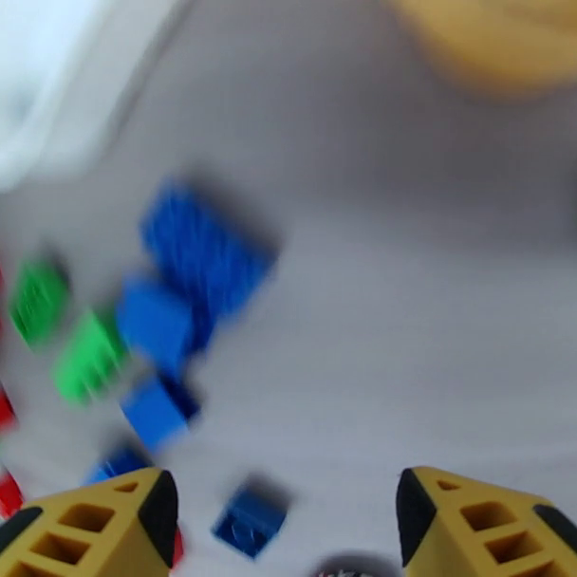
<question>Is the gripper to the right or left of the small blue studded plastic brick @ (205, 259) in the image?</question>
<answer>right</answer>
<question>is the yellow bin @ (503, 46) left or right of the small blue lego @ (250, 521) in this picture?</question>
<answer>right</answer>
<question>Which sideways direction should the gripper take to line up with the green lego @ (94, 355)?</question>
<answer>left</answer>
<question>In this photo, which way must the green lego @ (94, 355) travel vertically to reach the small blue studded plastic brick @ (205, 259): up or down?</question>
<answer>up</answer>
